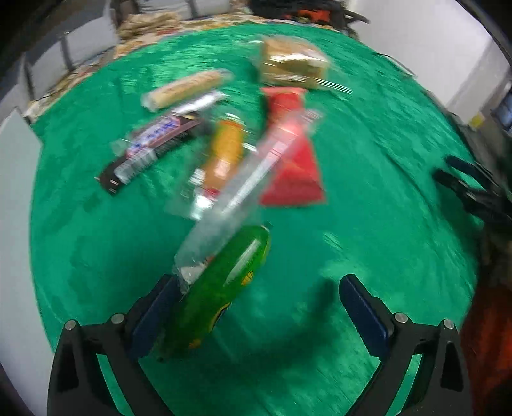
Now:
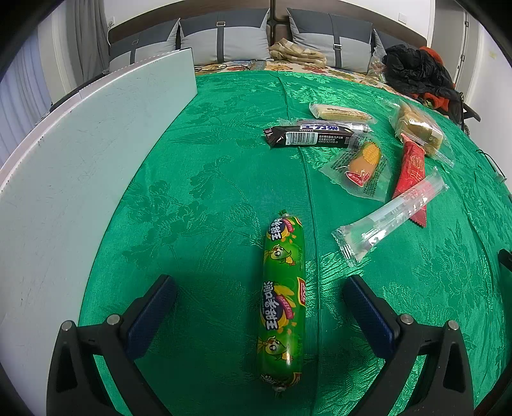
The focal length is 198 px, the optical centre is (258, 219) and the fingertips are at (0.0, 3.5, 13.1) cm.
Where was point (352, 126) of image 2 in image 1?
[199, 103]
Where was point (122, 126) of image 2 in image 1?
out of view
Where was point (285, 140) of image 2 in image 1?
[121, 180]
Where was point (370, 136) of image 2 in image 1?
[223, 107]
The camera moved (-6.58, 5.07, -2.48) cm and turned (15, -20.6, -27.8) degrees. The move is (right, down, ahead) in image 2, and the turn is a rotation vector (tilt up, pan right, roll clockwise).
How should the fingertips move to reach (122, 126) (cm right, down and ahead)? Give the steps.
In image 1: out of view, so can't triangulate
Estimated depth ≈ 13.8 cm
Right of the camera ≈ -12.7 cm
Down from the camera ≈ -8.6 cm
Offset = (right, down, depth) - fingertips = (-12.7, -8.6, 13.8) - (0.0, 3.5, 13.1) = (-12.7, -12.1, 0.7) cm
Between the fingers? no
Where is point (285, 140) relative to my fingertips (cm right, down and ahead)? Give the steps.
In image 1: (121, 180)
Lens distortion: too large to triangulate
Estimated depth ≈ 18.5 cm
Right of the camera ≈ 2.8 cm
Down from the camera ≈ -7.8 cm
Offset = (right, down, depth) - fingertips = (2.8, -7.8, 18.5) - (0.0, 3.5, 13.1) = (2.8, -11.3, 5.4) cm
Between the fingers? no
